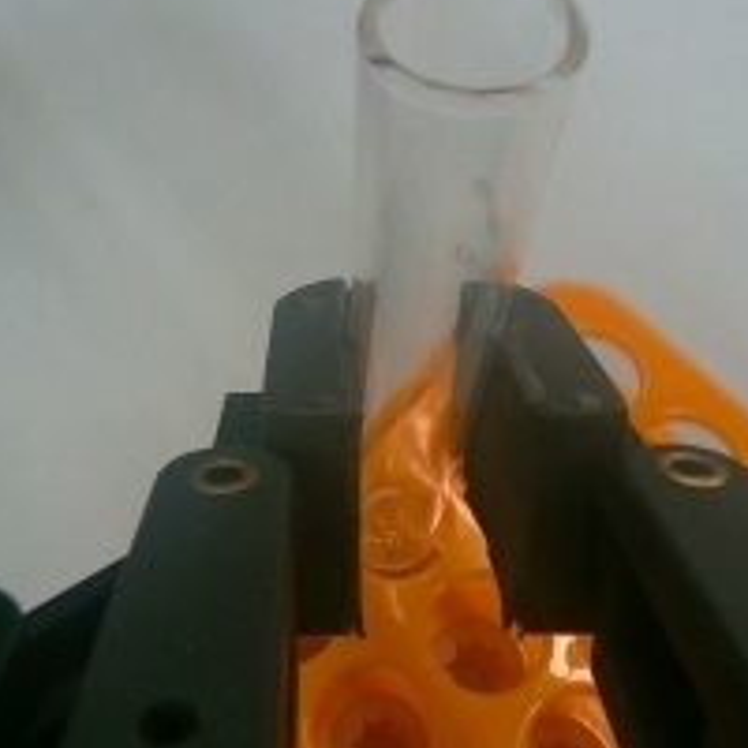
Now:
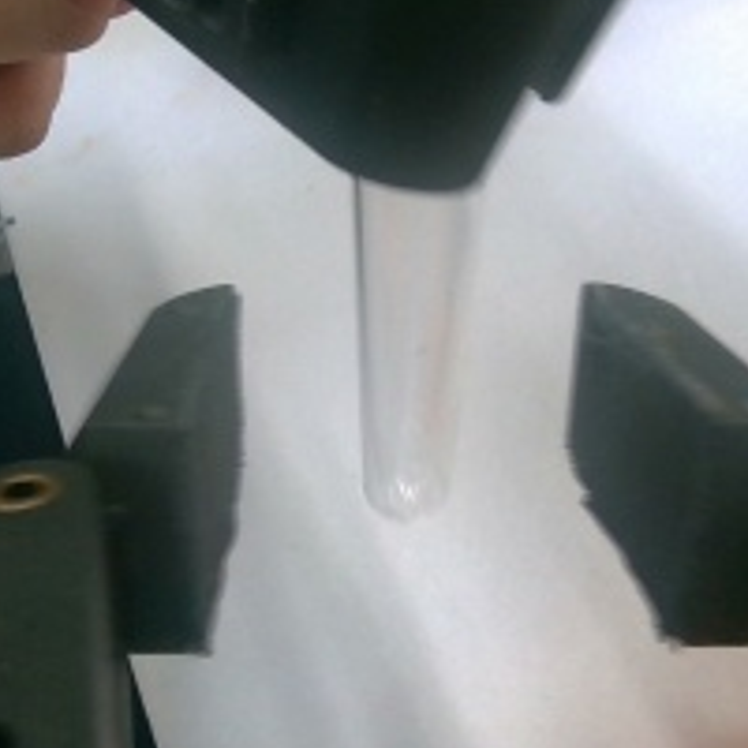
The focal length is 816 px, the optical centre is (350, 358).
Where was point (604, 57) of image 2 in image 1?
out of view
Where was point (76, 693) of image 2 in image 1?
on the gripper
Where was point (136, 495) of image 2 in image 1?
on the gripper
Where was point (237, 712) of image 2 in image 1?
out of view
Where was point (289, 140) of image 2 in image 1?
out of view
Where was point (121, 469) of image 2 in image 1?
on the gripper
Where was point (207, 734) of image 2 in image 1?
out of view
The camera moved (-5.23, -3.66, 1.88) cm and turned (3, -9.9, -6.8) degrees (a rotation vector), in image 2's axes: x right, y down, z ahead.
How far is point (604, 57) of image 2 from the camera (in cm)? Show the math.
Match in image 1: out of view, so can't triangulate
Depth ≈ 28.9 cm
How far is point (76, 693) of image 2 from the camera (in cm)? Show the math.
Match in image 1: it moves with the camera, so can't triangulate
Depth ≈ 5.2 cm
